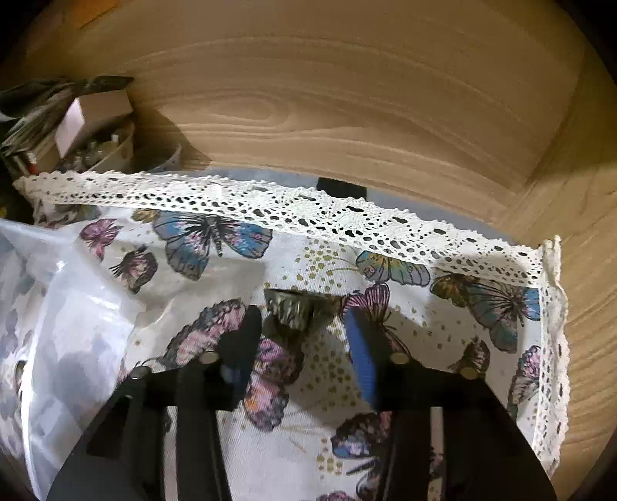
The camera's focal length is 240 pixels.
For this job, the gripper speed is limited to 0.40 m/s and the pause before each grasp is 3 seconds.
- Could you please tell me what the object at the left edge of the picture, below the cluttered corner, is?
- A translucent plastic container
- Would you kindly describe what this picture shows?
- Two dark gripper fingers reach towards a small, dark, shiny object on a patterned cloth, with a wood-grain panel behind and assorted items in the upper left corner.
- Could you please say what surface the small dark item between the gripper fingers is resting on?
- It is resting on a white cloth printed with butterflies and edged with lace.
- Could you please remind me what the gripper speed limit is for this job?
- The gripper speed limit is 0.40 m/s.
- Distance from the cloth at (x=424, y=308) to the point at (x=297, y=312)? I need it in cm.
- Looks like 8.5cm.
